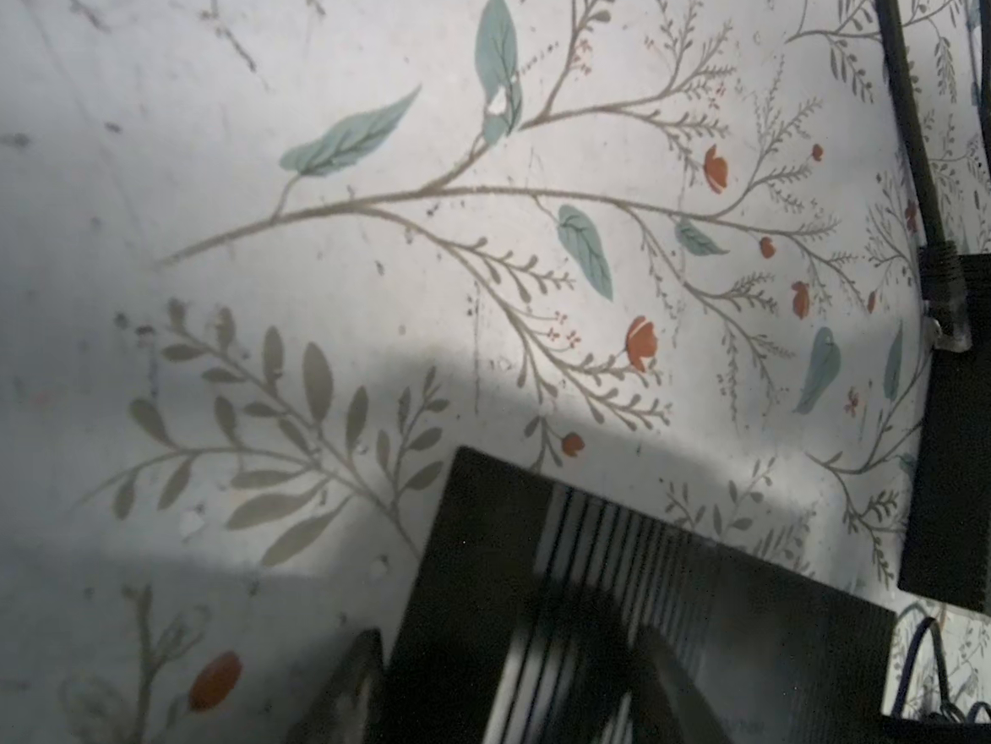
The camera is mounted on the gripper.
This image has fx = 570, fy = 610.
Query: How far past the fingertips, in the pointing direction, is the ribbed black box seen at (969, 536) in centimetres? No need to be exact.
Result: 10
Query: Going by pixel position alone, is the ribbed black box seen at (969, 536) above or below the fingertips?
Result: Above
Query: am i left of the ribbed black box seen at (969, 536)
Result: Yes
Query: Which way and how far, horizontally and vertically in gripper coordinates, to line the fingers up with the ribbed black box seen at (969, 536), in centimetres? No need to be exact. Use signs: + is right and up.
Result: 18, -7
